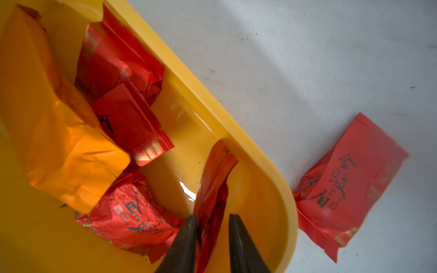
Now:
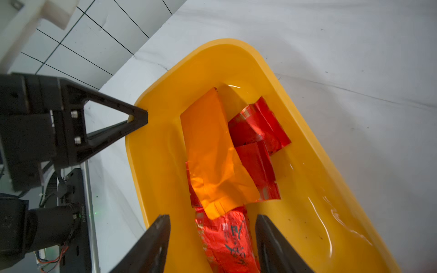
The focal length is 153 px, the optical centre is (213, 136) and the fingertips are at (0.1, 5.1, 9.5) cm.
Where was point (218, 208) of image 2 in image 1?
[87, 196]
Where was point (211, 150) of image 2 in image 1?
[40, 120]
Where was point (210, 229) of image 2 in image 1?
[102, 221]
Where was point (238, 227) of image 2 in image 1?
[134, 201]
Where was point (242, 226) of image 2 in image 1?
[137, 198]
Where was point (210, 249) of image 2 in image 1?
[116, 239]
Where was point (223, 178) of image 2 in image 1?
[68, 154]
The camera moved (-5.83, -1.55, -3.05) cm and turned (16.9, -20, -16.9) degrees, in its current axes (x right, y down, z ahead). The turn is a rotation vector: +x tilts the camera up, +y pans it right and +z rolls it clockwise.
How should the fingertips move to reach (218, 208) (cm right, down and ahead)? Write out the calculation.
In image 1: (87, 196)
Lens distortion: small
With the camera's turn undone = (87, 196) rotated by (-16.9, 20, 16.9) degrees = (134, 205)
Parallax in x = 134 - 218 = -84 px
Pixels from centre = 134 - 213 = -79 px
Depth = (focal length * move right - pixels from centre * move ahead) / parallax = (153 * (-5.83) - (-79) * (-3.05)) / (-84) = (-891.99 - 240.95) / (-84) = -1132.94 / (-84) = 13.5 cm
Right of the camera: about 0.4 cm
Down from the camera: about 5.9 cm
Offset = (right, down, depth) - fingertips = (0.4, 5.9, 13.5) - (0.1, 5.1, 9.5) = (0.3, 0.8, 4.0) cm
Is that point where the fingertips would close? no
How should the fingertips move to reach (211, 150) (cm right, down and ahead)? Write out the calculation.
In image 1: (40, 120)
Lens distortion: small
With the camera's turn undone = (40, 120) rotated by (-16.9, 20, 16.9) degrees = (134, 133)
Parallax in x = 134 - 211 = -77 px
Pixels from centre = 134 - 213 = -79 px
Depth = (focal length * move right - pixels from centre * move ahead) / parallax = (153 * (-5.83) - (-79) * (-3.05)) / (-77) = (-891.99 - 240.95) / (-77) = -1132.94 / (-77) = 14.7 cm
Right of the camera = (x - centre x) * depth / focal length = (211 - 213) * 14.7 / 153 = -0.2 cm
Down from the camera = (y - centre y) * depth / focal length = (150 - 136) * 14.7 / 153 = 1.3 cm
Offset = (right, down, depth) - fingertips = (-0.2, 1.3, 14.7) - (0.1, 5.1, 9.5) = (-0.3, -3.8, 5.2) cm
Is that point where the fingertips would close? no
